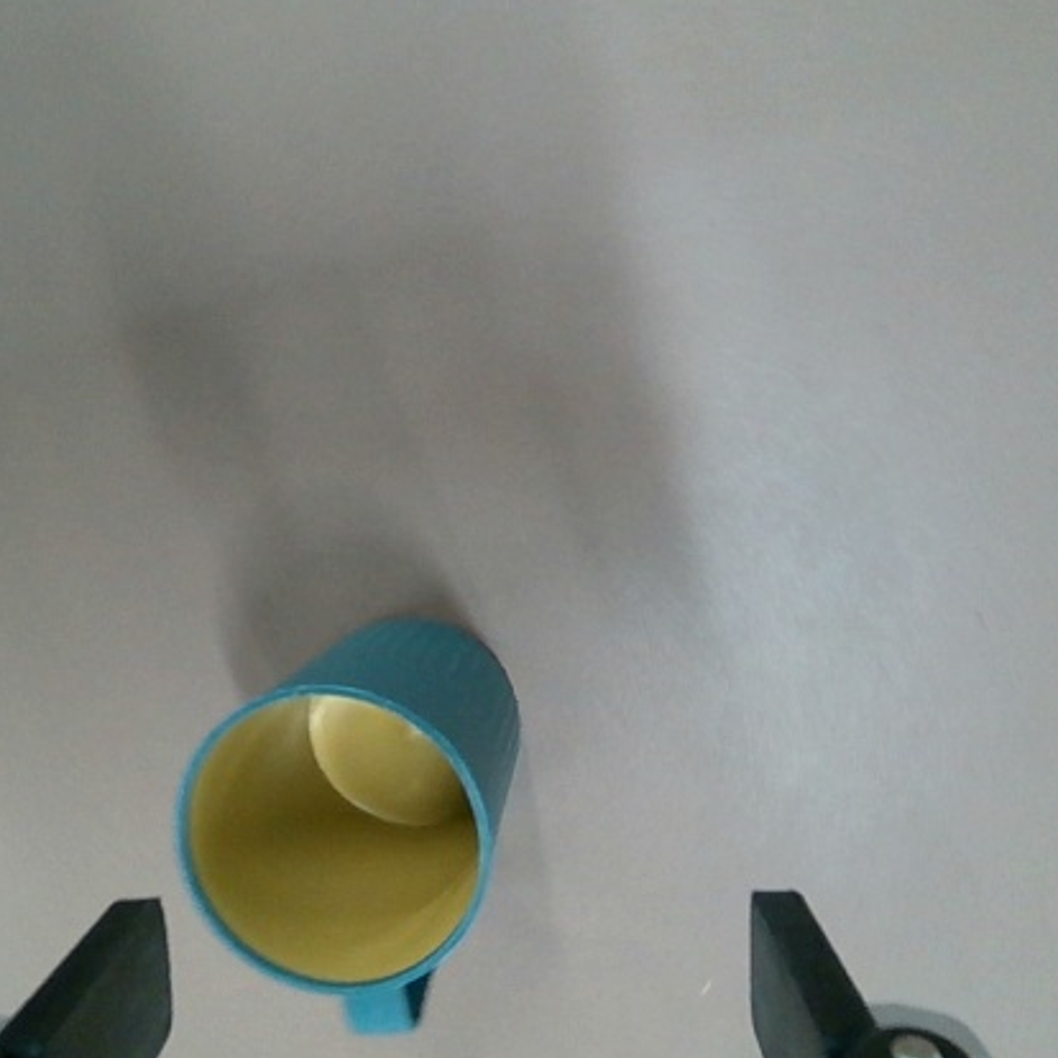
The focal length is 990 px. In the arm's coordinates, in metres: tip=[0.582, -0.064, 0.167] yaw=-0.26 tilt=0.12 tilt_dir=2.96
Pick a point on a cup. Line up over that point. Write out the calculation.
Cup: pixel (341, 803)
Going straight down, the gripper lands at: (543, 674)
Offset right in the image ~ -0.066 m
Offset up in the image ~ -0.041 m
Image right, in the arm's axes = (cos(yaw), sin(yaw)) = (cos(-0.26), sin(-0.26)) = (0.966, -0.257)
Image up, in the arm's axes = (-sin(yaw), cos(yaw)) = (0.257, 0.966)
Move = offset right * image right + offset up * image up = -0.066 * (0.966, -0.257) + (-0.041) * (0.257, 0.966) = (-0.074, -0.023) m
New position = tip + move = (0.582, -0.064) + (-0.074, -0.023) = (0.508, -0.087) m
Distance to move = sqrt((-0.074)**2 + (-0.023)**2) = 0.077 m
Lined up before moving (within 0.02 m)? 0.077 >= 0.02, so no
